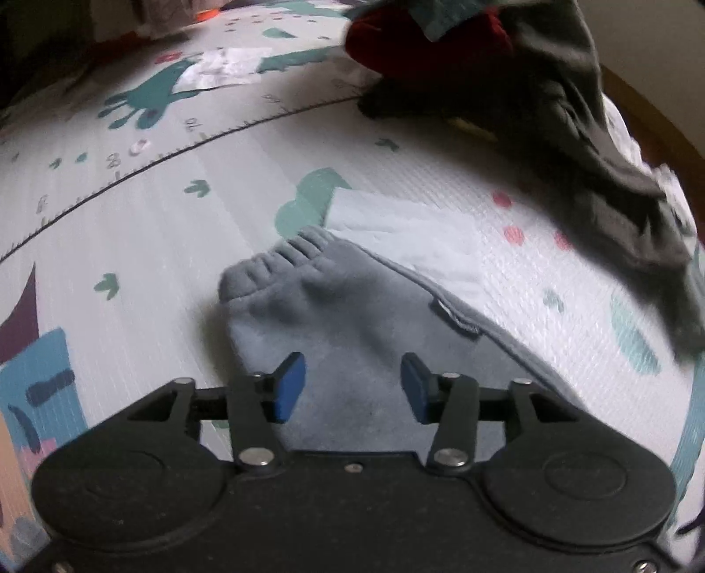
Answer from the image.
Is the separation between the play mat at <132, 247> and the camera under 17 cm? no
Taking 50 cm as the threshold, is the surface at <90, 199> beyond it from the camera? no
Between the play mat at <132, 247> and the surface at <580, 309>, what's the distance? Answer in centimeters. 38.9 cm
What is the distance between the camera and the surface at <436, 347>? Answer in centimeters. 20.1 cm
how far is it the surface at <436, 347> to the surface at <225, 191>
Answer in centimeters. 21.0 cm
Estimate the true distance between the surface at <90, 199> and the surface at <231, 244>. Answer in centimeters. 17.8 cm
